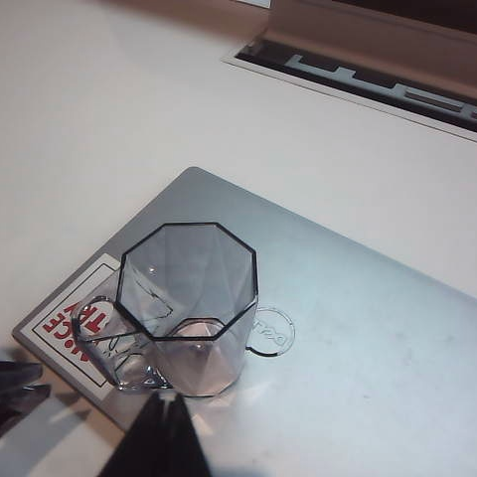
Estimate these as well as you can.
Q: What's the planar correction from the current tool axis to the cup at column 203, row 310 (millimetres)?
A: left 1, down 149
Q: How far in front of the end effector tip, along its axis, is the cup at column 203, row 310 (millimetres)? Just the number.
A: 206
